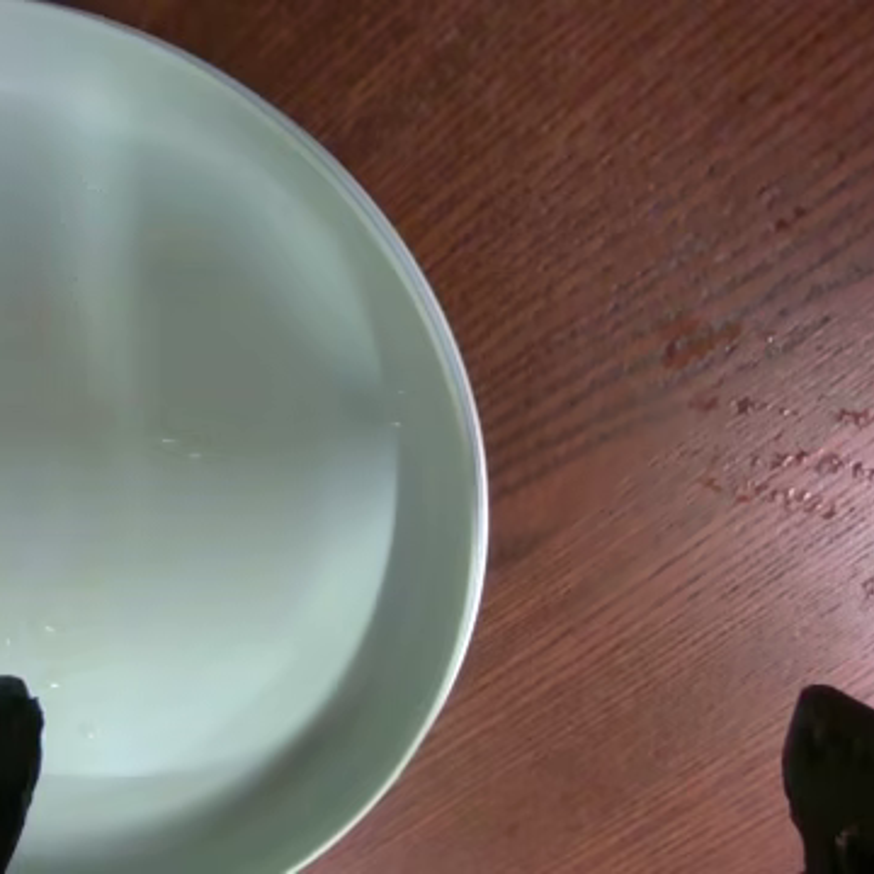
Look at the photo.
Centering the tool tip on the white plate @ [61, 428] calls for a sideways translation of 73 millimetres left.
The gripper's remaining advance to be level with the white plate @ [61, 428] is 78 millimetres.
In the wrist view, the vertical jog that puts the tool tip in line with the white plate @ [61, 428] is 4 millimetres up.
